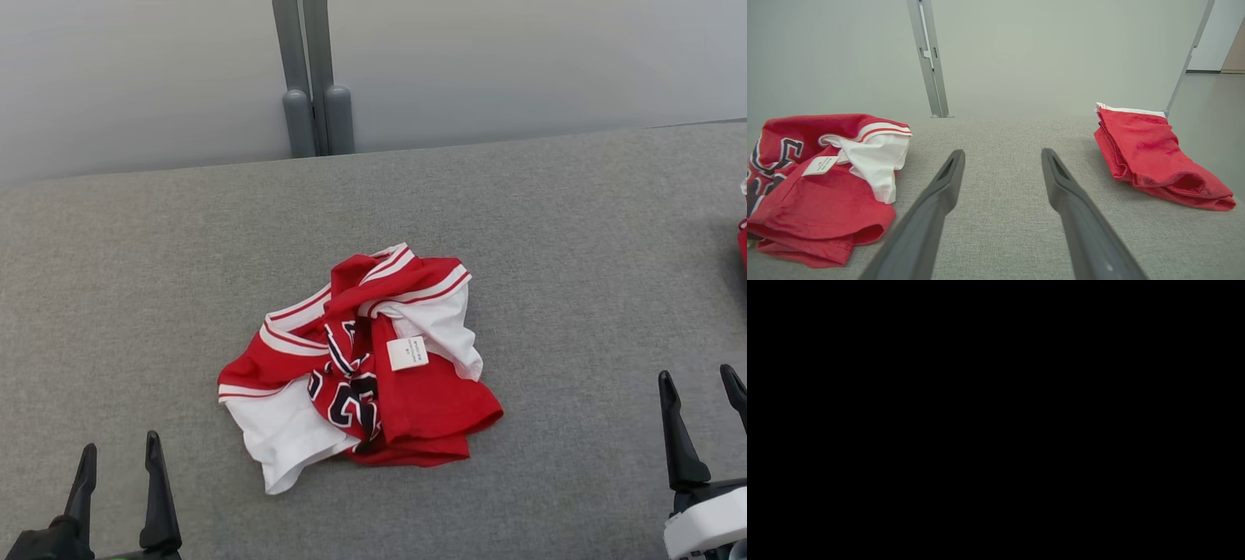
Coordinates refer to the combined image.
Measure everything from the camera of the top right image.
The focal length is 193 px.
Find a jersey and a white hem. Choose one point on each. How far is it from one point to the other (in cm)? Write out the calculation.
Jersey: pixel (817, 187), depth ~ 20.1 cm
White hem: pixel (1133, 110), depth ~ 31.1 cm
Difference in the image plane ~ 43.3 cm
Depth difference = 31.1 - 20.1 = 11.0 cm
Straight-line distance = sqrt(difference in the image plane**2 + depth difference**2) = sqrt(43.3**2 + 11.0**2) = 44.7 cm
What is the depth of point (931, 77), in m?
0.755
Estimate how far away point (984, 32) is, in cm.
67.4
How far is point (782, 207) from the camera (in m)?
0.170
